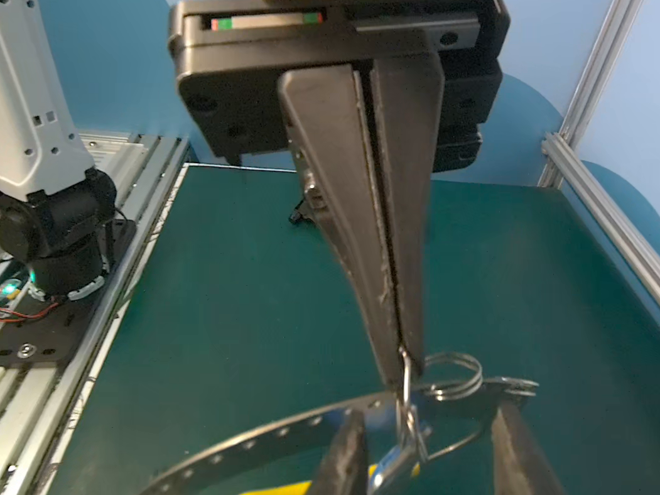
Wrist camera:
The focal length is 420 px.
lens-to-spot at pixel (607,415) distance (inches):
19
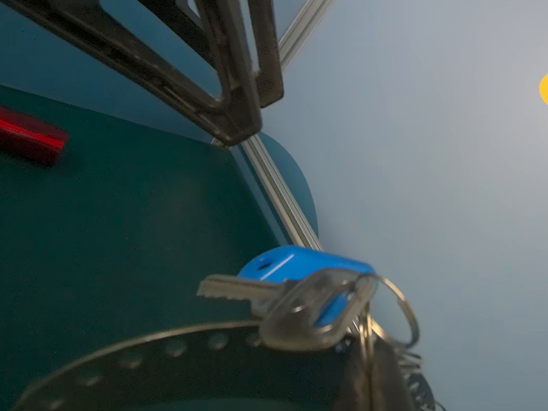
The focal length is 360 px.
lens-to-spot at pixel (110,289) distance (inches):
19
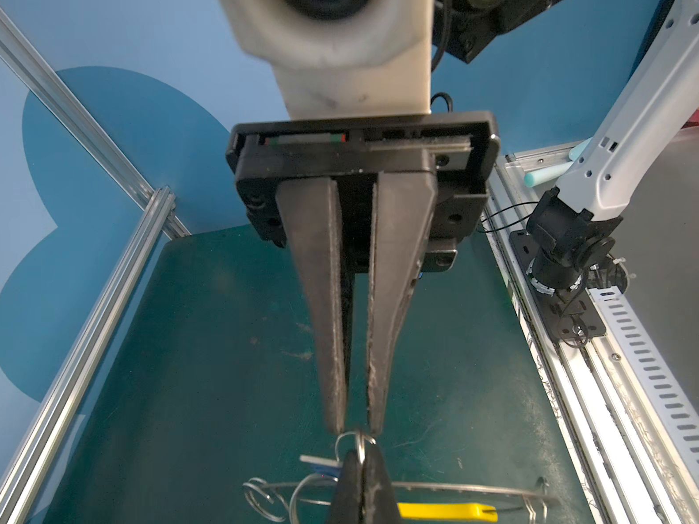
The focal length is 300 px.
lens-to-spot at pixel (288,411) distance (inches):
17
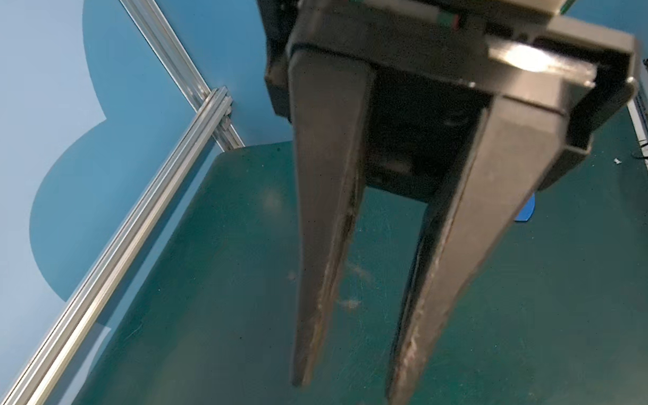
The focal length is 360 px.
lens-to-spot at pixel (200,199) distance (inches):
28
